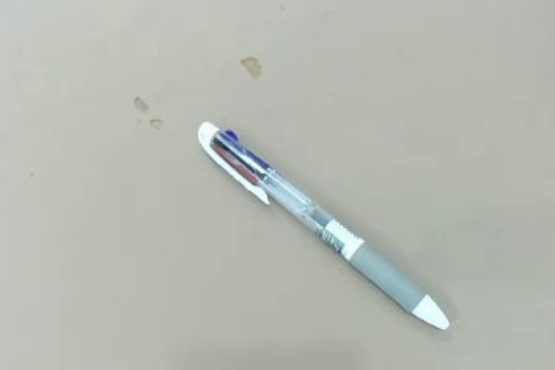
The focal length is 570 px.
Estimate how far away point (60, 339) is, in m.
0.26
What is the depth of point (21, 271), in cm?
27.0
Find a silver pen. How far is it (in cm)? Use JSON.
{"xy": [219, 145], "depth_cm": 25.6}
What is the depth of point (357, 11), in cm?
26.0
